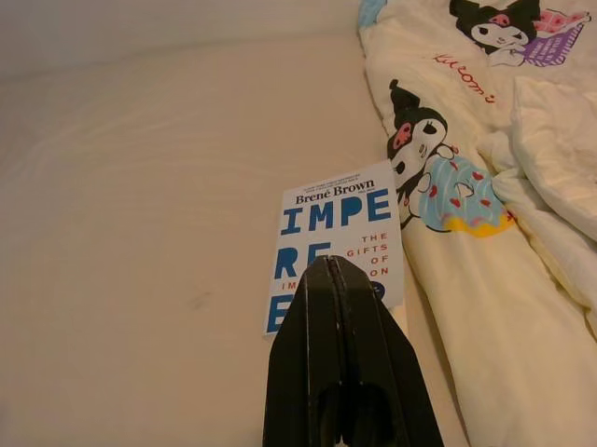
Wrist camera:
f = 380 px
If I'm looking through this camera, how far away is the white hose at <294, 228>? Not in view
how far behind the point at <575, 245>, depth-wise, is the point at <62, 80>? Approx. 49.4 centimeters
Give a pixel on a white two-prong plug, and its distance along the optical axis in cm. White two-prong plug not visible
